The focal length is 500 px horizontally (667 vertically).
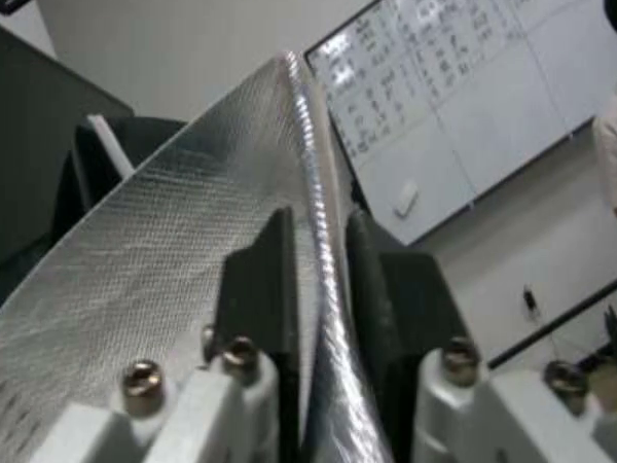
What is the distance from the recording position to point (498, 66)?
7.909ft

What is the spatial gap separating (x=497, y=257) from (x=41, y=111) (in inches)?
92.38

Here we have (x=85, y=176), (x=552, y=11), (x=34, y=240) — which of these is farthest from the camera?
(x=552, y=11)

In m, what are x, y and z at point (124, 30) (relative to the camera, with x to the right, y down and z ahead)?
(-0.965, -0.793, 2.578)

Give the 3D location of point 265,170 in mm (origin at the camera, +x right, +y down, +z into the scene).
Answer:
(-14, -15, 166)

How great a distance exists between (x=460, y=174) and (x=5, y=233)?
2.029m

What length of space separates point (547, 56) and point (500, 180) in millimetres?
487

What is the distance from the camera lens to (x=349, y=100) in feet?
8.044

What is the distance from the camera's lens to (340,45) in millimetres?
2449

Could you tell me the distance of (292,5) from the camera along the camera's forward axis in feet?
8.289

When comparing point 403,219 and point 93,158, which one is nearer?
point 93,158

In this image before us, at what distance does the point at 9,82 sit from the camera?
983 millimetres

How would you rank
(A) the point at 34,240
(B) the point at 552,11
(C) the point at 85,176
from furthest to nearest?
(B) the point at 552,11
(C) the point at 85,176
(A) the point at 34,240

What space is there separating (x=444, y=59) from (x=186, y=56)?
128.8 cm

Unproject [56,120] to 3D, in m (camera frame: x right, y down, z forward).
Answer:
(-0.603, -0.198, 1.161)

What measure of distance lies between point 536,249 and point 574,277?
0.741 feet

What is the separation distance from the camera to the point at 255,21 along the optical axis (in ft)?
8.327

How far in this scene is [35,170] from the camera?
3.281 ft

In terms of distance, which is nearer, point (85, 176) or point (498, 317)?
point (85, 176)

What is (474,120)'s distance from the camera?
242.0 cm

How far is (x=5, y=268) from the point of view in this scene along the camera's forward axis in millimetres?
817

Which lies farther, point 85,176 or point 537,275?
point 537,275

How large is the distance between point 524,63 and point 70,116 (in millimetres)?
2031
